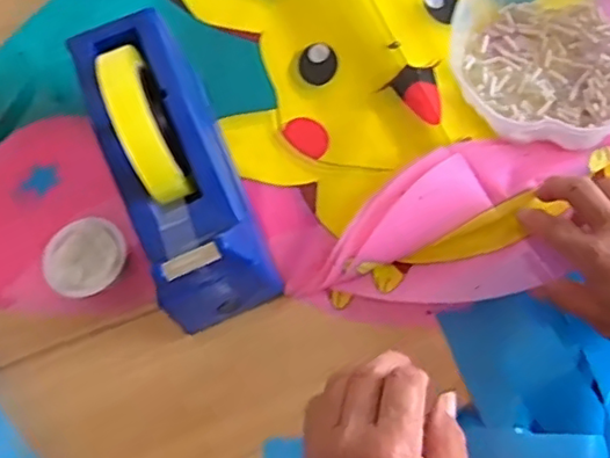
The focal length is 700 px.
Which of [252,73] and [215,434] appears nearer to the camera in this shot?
[215,434]

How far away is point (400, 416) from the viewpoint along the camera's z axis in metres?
0.344

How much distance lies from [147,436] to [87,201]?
19.4 cm

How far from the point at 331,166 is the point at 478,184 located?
112mm

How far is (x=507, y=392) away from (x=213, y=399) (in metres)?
0.187

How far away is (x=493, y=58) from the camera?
1.742ft

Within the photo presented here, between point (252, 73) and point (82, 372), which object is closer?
point (82, 372)

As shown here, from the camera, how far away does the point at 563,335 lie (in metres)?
0.447

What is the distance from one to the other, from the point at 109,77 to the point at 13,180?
17.6 cm

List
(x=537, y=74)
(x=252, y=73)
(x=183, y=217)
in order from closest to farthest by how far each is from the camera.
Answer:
(x=183, y=217), (x=537, y=74), (x=252, y=73)

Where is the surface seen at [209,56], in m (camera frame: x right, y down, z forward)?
(-0.078, -0.144, 0.585)

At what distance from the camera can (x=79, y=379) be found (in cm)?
46.0

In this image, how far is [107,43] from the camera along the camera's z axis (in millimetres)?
484

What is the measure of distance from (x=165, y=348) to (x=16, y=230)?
0.170 meters

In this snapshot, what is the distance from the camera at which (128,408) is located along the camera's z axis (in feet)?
1.498

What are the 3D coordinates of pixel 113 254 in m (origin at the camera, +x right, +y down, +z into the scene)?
(-0.127, 0.016, 0.501)

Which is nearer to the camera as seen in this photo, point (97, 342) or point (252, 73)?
point (97, 342)

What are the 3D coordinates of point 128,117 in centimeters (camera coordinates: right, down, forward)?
(-10.2, -6.6, 42.2)

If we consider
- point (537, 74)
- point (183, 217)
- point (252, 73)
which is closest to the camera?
point (183, 217)

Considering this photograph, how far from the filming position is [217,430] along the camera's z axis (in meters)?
0.458

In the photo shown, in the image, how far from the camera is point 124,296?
52.7cm

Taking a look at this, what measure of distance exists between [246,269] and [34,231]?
0.661ft

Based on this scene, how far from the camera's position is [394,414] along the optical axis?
13.64 inches
